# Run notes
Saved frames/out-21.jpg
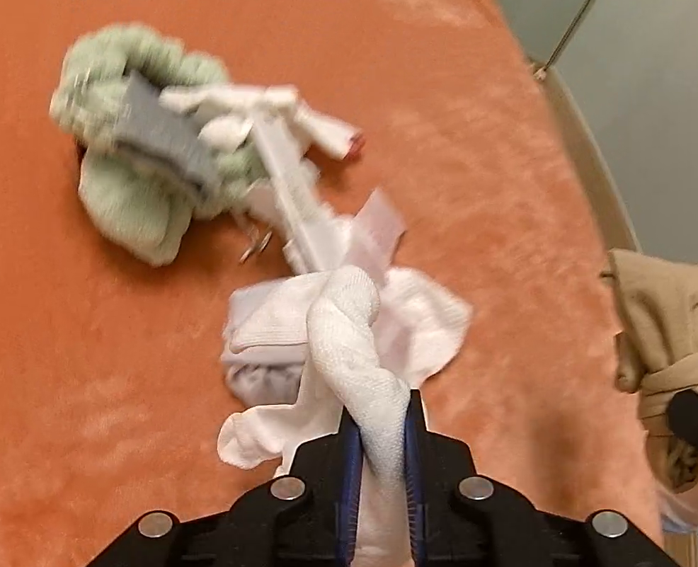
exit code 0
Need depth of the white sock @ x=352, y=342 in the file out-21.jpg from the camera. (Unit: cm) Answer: Somewhere near 11.9cm.
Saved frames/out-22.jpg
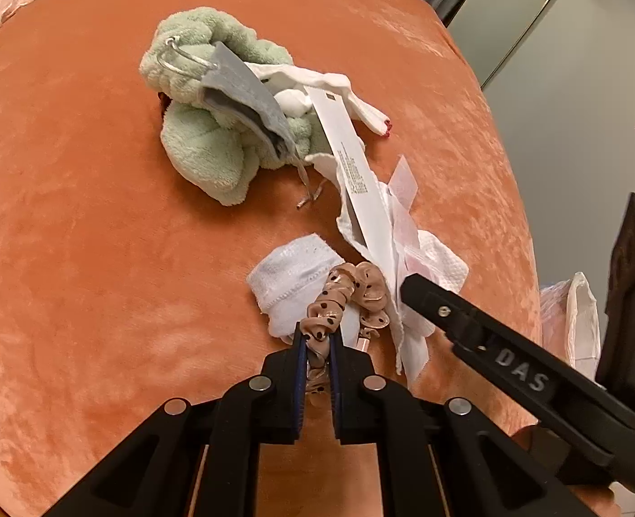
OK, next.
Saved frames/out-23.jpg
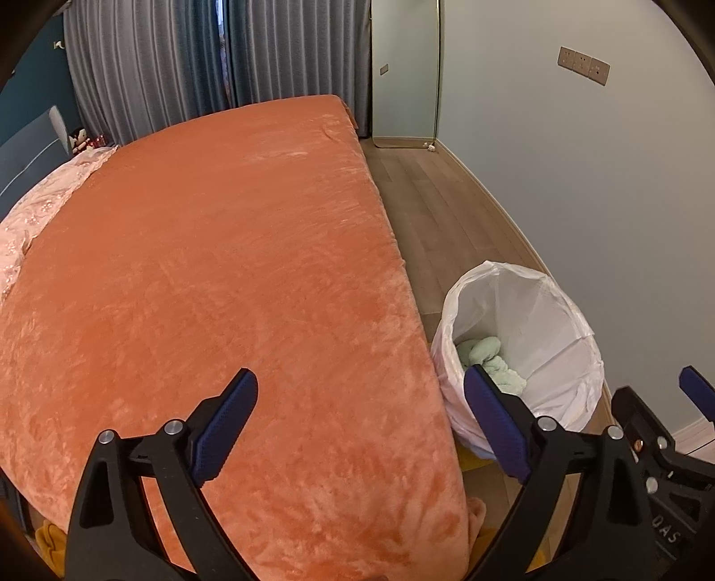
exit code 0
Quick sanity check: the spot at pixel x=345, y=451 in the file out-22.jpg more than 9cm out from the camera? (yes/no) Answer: Yes.
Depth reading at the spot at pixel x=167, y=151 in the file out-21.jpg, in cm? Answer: Roughly 19.1cm.
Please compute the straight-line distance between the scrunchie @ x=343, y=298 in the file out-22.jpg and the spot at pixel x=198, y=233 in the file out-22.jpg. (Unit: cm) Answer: Estimated: 11.1cm.
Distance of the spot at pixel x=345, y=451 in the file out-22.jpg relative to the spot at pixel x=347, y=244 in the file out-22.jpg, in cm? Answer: ~15.1cm
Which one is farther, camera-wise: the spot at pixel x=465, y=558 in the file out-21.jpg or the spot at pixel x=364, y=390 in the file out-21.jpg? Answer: Probably the spot at pixel x=364, y=390 in the file out-21.jpg.
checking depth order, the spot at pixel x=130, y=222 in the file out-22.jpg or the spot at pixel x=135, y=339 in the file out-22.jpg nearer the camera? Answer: Closer: the spot at pixel x=135, y=339 in the file out-22.jpg
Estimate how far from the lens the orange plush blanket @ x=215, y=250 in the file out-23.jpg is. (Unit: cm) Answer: Estimated at 42.4cm.
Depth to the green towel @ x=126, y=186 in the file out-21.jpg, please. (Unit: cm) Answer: It's about 20.7cm away.
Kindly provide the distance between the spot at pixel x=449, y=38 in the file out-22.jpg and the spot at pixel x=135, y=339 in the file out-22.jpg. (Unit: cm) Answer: roughly 95.8cm
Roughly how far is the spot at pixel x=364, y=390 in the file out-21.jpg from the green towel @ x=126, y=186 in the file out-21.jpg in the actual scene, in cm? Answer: That's roughly 17.6cm.
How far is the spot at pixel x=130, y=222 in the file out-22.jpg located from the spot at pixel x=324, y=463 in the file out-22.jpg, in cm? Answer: My estimate is 20.9cm.
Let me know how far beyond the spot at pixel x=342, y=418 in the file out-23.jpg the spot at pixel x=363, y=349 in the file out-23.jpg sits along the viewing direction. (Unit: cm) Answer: 5.4cm behind.
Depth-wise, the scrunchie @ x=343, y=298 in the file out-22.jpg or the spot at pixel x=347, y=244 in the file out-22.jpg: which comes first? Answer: The scrunchie @ x=343, y=298 in the file out-22.jpg is closer.
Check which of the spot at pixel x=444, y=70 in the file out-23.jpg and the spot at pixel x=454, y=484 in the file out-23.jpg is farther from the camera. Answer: I think the spot at pixel x=444, y=70 in the file out-23.jpg.
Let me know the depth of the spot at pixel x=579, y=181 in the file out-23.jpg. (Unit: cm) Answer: It's 71.3cm away.
